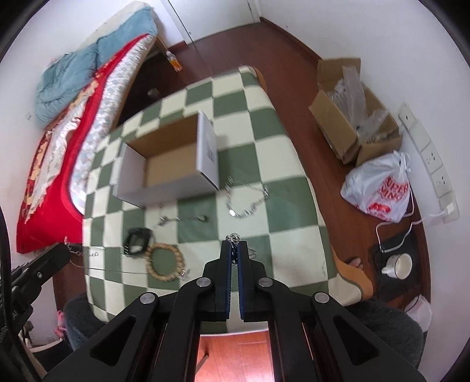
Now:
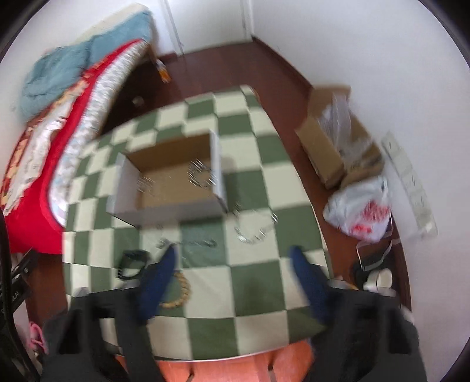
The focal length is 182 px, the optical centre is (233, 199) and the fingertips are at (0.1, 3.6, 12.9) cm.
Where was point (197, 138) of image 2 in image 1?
[187, 120]
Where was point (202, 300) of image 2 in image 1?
[195, 273]
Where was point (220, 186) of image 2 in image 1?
[203, 162]
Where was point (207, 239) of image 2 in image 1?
[201, 215]
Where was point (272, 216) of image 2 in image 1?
[263, 191]
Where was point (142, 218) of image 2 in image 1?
[145, 199]
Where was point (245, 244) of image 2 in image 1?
[235, 219]
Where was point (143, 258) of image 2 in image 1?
[146, 235]
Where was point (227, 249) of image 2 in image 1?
[219, 224]
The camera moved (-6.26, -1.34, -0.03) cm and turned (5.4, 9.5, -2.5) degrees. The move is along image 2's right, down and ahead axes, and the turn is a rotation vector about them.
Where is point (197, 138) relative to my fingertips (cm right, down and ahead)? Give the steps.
Same point in image 1: (187, 120)
Lens distortion: small
With the camera's turn undone = (187, 120) rotated by (-5.4, -9.5, 2.5) degrees = (159, 133)
Shift in x = 159 - 197 = -38 px
Pixels from centre = 159 - 233 = -74 px
Depth = (focal length * move right - pixels from centre * move ahead) / shift = (182 * (-6.26) - (-74) * (-0.03)) / (-38) = (-1139.32 - 2.22) / (-38) = -1141.54 / (-38) = 30.0 cm
Right of the camera ≈ -6.3 cm
Down from the camera ≈ -10.7 cm
Offset = (right, down, depth) - fingertips = (-6.3, -10.7, 30.0) - (0.1, 3.6, 12.9) = (-6.4, -14.3, 17.1) cm
Would the fingertips close on that exact spot? no
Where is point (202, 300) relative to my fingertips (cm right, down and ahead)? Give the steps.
Same point in image 1: (195, 273)
Lens distortion: noticeable, but triangulation still works here
With the camera's turn undone = (195, 273) rotated by (-5.4, -9.5, 2.5) degrees = (155, 296)
Shift in x = 155 - 202 = -47 px
Pixels from centre = 155 - 233 = -78 px
Depth = (focal length * move right - pixels from centre * move ahead) / shift = (182 * (-6.26) - (-78) * (-0.03)) / (-47) = (-1139.32 - 2.34) / (-47) = -1141.66 / (-47) = 24.3 cm
Right of the camera ≈ -4.7 cm
Down from the camera ≈ 15.2 cm
Offset = (right, down, depth) - fingertips = (-4.7, 15.2, 24.3) - (0.1, 3.6, 12.9) = (-4.8, 11.6, 11.4) cm
Would the fingertips close on that exact spot? no
